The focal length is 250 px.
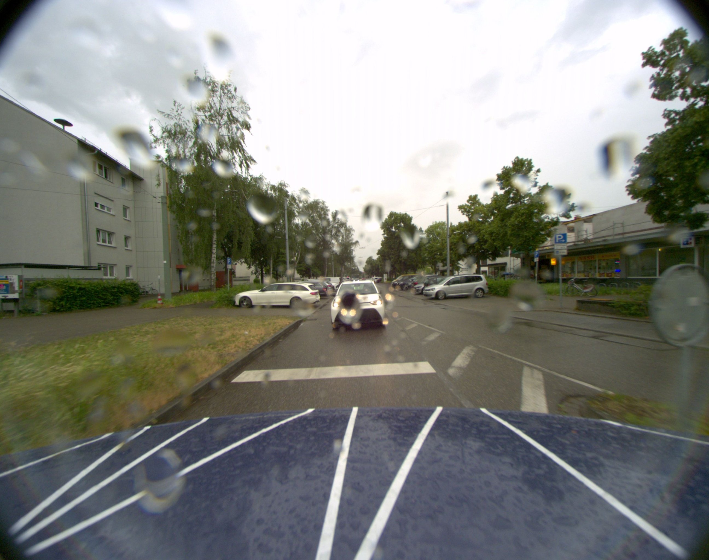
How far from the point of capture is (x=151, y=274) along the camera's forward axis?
23.6 meters

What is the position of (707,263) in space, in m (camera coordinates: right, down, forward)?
(21.55, -1.19, 15.25)

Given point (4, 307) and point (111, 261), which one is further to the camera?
point (111, 261)

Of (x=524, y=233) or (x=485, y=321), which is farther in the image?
(x=524, y=233)

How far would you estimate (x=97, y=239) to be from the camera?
19.0 m

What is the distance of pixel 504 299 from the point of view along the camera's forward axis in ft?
51.4

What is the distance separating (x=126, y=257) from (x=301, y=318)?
2096 cm

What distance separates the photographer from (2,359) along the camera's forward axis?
4707mm

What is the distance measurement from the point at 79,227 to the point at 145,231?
20.0 ft

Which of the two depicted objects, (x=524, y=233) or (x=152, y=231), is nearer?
(x=524, y=233)

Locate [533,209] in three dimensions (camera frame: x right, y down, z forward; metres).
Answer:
(13.41, -5.55, 18.81)

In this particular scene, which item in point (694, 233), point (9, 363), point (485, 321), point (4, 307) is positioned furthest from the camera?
point (694, 233)

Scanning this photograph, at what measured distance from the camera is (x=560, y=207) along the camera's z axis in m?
19.1

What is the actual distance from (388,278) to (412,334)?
5947cm

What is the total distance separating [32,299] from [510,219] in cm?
3061

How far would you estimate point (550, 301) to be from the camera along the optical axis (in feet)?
45.7

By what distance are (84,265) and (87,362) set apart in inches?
793

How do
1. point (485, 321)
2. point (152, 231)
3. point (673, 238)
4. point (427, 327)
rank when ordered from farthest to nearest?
point (152, 231) → point (673, 238) → point (485, 321) → point (427, 327)

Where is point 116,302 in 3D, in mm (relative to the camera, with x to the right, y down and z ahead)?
(-14283, 1170, 14823)

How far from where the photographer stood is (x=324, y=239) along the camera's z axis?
47660 millimetres

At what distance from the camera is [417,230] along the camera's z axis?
44.1 metres

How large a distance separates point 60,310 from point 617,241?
34637 mm

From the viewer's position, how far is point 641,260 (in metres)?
19.3
